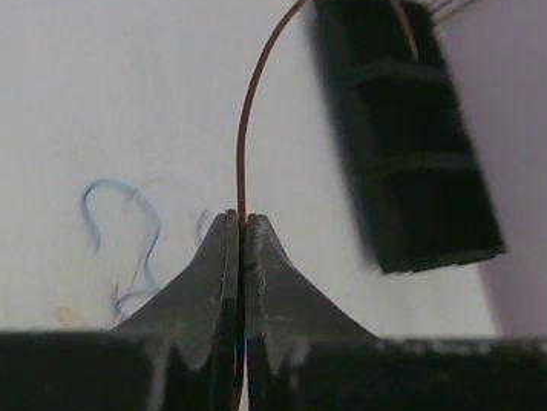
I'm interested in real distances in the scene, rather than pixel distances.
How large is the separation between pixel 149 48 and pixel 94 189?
6.83 inches

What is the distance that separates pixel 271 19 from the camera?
2.438 ft

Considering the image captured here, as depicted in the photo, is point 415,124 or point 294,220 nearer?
point 294,220

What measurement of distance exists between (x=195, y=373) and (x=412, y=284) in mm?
741

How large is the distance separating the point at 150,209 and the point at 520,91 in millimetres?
600

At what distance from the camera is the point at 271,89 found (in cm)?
70.5

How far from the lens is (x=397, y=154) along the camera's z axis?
0.72m

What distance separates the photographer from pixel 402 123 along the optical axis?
2.459ft

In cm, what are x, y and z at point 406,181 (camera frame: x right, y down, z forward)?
(15.8, -3.0, 72.0)

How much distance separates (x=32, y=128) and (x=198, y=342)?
48.4cm

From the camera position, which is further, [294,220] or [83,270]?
[294,220]

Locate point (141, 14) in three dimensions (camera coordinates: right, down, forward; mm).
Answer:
(-141, -203, 617)

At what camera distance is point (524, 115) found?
87.6 centimetres

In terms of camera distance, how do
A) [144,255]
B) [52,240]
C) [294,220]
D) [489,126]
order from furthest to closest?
[489,126] > [294,220] > [144,255] > [52,240]

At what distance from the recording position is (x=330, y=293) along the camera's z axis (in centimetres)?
66.8

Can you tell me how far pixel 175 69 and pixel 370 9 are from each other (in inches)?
12.29

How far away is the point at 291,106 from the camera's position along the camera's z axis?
2.360 feet

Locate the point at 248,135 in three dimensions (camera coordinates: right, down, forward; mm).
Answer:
(-28, -78, 663)

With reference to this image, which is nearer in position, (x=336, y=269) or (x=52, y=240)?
(x=52, y=240)

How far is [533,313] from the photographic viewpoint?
2.880ft

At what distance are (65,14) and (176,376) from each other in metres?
0.59

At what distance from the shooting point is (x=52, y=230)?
49.4cm

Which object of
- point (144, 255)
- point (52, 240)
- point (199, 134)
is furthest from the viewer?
point (199, 134)
